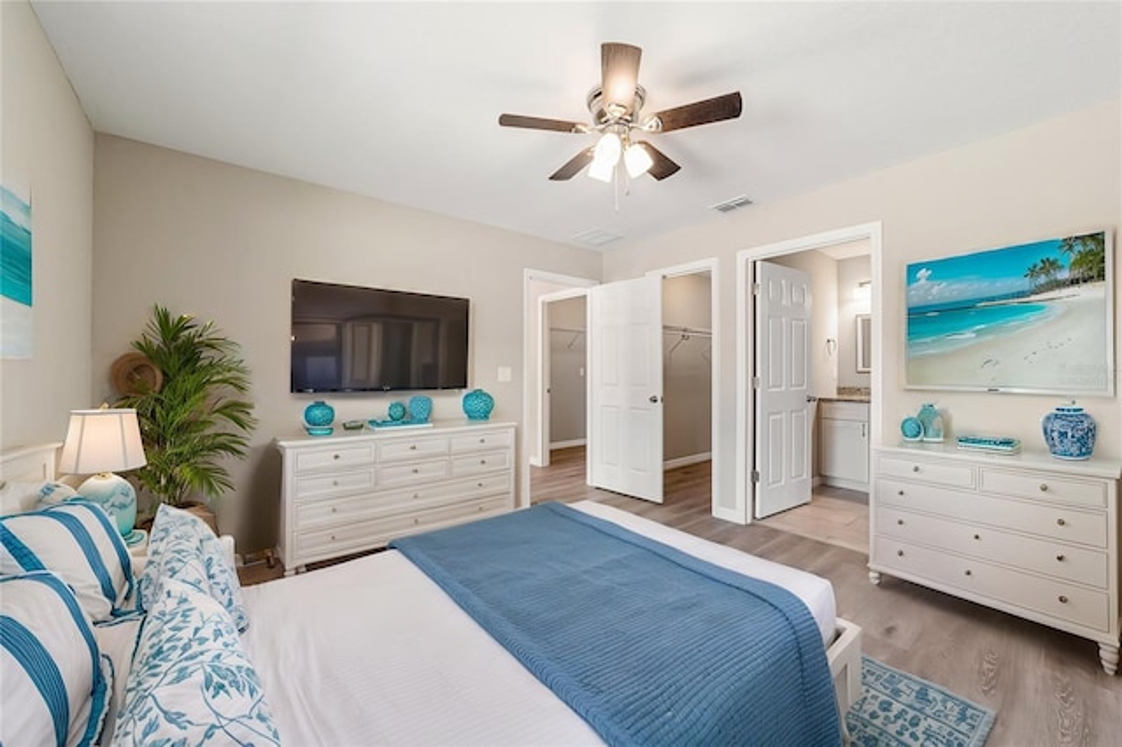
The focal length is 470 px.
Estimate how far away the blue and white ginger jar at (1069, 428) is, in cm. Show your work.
Edge pixels: (1071, 403), (1071, 460)
Actual size ≈ 26.3 cm
Size in the image = 460 - 403 = 57 px
Depth = focal length · actual size / size in the image = 470 · 26.3 / 57 = 216.9 cm
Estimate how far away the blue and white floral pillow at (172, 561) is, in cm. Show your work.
Edge pixels: (139, 595), (248, 620)
Actual size ≈ 29.3 cm
Size in the image = √((248 - 139)² + (620 - 595)²) = 112 px
Depth = focal length · actual size / size in the image = 470 · 29.3 / 112 = 123.0 cm
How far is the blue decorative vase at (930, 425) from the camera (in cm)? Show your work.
Edge pixels: (926, 403), (935, 442)
Actual size ≈ 23.1 cm
Size in the image = √((935 - 926)² + (442 - 403)²) = 40 px
Depth = focal length · actual size / size in the image = 470 · 23.1 / 40 = 271.4 cm
